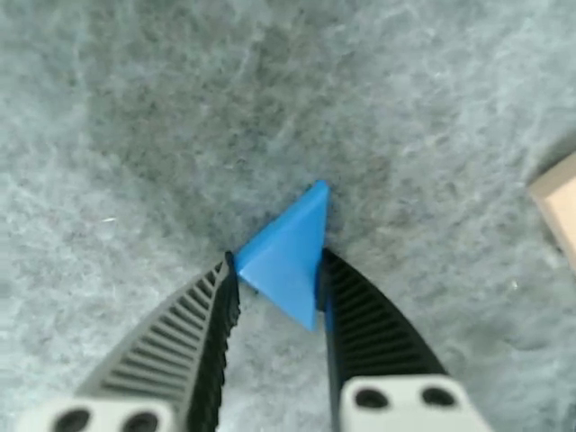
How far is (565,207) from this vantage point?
0.358 ft

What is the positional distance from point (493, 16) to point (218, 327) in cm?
9.9

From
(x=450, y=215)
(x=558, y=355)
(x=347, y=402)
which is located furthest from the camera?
(x=558, y=355)

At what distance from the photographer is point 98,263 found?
12.2 cm

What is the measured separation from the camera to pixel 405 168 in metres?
0.114

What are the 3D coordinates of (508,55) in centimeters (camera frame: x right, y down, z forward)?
(5.6, -3.8, 10.1)

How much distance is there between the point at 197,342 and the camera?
0.091 metres

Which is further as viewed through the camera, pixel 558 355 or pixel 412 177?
pixel 558 355

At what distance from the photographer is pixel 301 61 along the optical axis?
0.328ft

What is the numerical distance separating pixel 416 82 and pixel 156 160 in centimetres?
7.0

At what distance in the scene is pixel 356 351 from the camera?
8.9 centimetres

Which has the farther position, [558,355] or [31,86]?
[558,355]

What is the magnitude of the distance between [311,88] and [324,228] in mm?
40

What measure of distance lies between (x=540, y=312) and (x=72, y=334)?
0.509 feet

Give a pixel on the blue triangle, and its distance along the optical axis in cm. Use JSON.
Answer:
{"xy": [286, 248], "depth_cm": 11.4}

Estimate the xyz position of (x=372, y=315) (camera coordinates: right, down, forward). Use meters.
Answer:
(0.022, 0.025, 0.098)

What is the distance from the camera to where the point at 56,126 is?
0.104 m

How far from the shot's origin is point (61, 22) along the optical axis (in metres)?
0.093
